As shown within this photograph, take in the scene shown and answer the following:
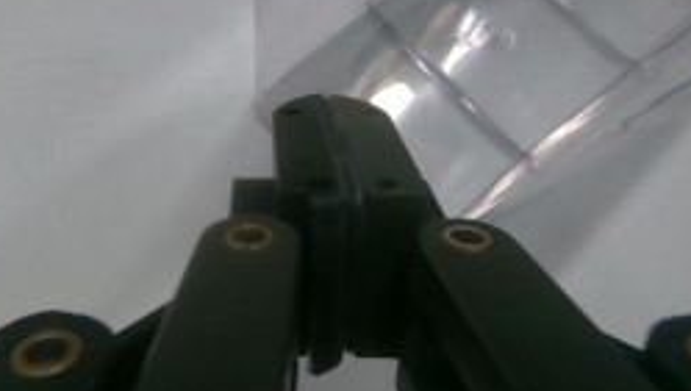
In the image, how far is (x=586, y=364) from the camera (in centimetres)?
6.3

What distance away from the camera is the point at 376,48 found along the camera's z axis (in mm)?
156

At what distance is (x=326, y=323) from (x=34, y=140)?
0.090 meters

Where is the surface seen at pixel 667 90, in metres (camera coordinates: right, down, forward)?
(0.082, -0.027, 0.163)

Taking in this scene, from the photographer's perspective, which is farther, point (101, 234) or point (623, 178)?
point (623, 178)

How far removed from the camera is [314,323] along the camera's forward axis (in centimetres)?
9.0

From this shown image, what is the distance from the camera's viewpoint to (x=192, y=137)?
14.2 centimetres

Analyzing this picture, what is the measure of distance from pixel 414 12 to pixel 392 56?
15mm

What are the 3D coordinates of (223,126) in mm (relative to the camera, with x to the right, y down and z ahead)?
(-30, -17, 144)

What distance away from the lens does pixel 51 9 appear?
0.147 metres

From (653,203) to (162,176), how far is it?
0.386 ft

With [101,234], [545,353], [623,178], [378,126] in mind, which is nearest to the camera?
[545,353]

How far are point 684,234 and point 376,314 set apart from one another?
97mm

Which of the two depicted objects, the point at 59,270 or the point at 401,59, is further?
the point at 401,59

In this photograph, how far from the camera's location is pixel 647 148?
0.516ft

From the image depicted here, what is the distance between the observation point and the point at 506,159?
0.151 meters

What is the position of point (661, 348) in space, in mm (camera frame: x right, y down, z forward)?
(34, 17, 69)

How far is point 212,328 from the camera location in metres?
0.063

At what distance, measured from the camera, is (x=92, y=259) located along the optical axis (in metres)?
0.130

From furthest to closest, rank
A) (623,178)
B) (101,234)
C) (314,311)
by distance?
(623,178)
(101,234)
(314,311)

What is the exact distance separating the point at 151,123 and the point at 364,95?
0.172 feet
